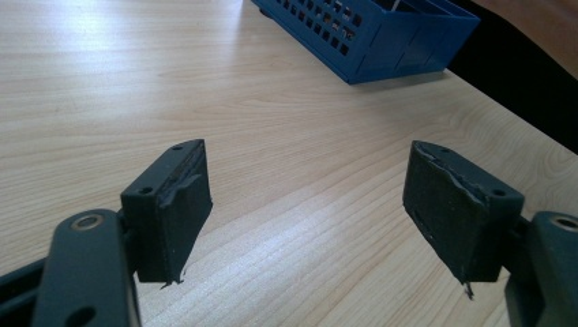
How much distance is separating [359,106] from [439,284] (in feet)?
0.65

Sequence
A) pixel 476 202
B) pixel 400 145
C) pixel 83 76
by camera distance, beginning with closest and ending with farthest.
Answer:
pixel 476 202 < pixel 83 76 < pixel 400 145

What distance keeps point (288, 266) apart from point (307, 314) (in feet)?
0.09

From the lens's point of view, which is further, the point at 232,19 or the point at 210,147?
the point at 232,19

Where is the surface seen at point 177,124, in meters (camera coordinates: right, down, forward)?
(-0.086, -0.030, 0.228)

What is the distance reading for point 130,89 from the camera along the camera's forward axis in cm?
24.0

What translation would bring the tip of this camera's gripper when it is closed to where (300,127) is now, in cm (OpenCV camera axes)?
(0.6, -2.9, 16.4)

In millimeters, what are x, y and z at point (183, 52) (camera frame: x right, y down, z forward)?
(-108, -114, 301)

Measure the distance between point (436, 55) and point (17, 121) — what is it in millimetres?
492

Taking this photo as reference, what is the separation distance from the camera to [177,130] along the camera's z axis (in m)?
0.22

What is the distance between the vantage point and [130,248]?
0.224 ft

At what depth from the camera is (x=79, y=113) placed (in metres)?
0.21

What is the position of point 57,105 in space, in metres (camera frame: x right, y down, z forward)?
(-0.163, -0.041, 0.207)

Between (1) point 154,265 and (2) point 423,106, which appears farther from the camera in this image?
(2) point 423,106

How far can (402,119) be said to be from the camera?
0.34 m

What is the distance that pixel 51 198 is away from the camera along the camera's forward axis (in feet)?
0.53

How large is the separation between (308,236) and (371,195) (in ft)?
0.24

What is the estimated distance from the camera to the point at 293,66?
35.3cm

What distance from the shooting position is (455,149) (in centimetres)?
33.1

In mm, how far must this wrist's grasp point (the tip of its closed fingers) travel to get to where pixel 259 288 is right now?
93

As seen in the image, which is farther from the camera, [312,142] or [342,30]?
[342,30]

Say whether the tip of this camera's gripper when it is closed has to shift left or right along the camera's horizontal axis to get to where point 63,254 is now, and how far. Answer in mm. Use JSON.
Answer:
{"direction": "left", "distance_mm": 49}

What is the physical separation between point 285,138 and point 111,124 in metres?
0.13

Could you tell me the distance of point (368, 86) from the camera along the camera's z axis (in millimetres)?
374

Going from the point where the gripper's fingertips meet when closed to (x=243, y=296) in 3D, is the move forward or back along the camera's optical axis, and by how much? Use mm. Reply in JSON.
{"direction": "forward", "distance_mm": 48}

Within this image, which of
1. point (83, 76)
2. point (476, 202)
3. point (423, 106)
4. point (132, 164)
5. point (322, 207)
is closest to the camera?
point (476, 202)
